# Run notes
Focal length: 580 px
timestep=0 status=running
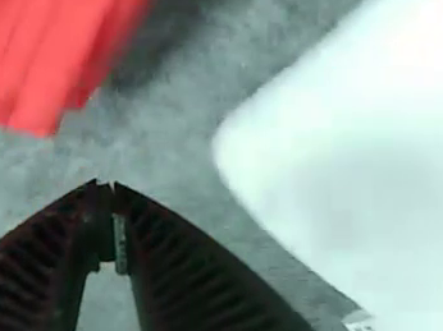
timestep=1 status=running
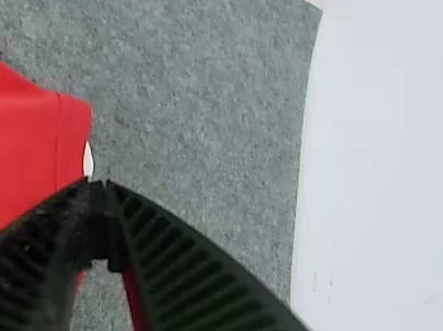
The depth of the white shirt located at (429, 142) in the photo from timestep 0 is five inches.
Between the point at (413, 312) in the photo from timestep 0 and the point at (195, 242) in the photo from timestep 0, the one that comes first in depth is the point at (195, 242) in the photo from timestep 0.
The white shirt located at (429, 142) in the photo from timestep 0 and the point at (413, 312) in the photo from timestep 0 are two inches apart.
